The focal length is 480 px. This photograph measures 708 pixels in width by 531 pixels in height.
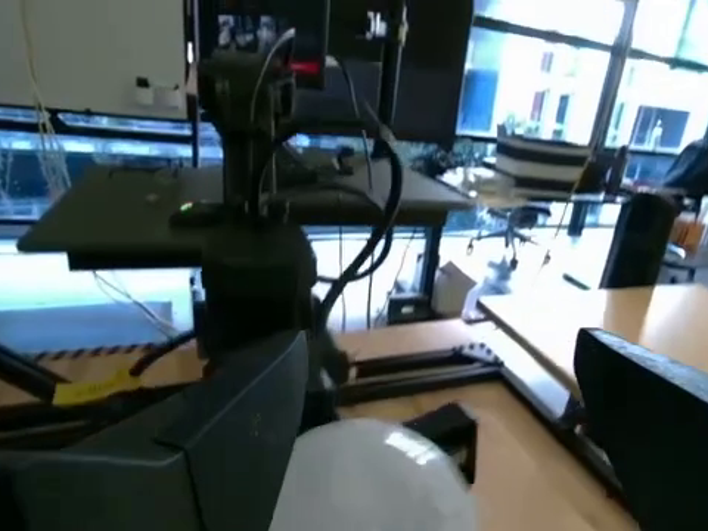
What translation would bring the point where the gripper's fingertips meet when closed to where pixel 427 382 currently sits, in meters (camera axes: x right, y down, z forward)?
(0.084, 0.148, 0.565)

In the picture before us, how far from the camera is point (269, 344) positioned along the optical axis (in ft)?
0.324

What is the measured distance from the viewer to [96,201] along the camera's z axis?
0.988 m

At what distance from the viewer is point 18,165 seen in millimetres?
2633

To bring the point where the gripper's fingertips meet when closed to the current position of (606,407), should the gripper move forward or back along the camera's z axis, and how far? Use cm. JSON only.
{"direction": "back", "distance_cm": 2.0}

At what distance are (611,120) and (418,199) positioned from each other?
3564mm

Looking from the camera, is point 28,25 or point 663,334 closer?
point 663,334

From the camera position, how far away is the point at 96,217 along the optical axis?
0.899m

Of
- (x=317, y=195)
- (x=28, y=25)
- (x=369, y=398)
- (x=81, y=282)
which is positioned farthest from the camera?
(x=81, y=282)

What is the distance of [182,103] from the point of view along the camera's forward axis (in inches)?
98.90

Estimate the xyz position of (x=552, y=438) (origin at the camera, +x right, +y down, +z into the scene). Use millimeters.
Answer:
(255, 223, 591)

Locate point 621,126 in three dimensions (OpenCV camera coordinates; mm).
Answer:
(2228, -1162, 3773)

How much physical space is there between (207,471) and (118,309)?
267.9 centimetres

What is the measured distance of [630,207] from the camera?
4.199ft

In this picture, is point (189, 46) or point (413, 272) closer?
point (189, 46)

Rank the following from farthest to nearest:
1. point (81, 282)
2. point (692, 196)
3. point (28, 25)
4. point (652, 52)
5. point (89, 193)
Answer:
point (652, 52) → point (692, 196) → point (81, 282) → point (28, 25) → point (89, 193)

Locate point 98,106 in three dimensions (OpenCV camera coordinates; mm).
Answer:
(-1253, -781, 2474)

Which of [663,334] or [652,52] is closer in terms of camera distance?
[663,334]

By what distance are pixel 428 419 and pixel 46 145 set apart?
2904 millimetres

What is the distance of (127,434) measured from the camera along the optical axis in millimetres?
65

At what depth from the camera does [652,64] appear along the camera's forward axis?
3626 mm

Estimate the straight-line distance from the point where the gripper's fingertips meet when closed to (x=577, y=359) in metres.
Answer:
0.029

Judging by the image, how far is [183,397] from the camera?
0.075 metres

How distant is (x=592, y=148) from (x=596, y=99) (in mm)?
1742

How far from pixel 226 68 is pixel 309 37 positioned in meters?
0.563

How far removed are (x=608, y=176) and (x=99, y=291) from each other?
2764 millimetres

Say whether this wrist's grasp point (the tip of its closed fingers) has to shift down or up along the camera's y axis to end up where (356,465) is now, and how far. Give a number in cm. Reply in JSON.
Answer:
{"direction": "down", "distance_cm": 3.5}
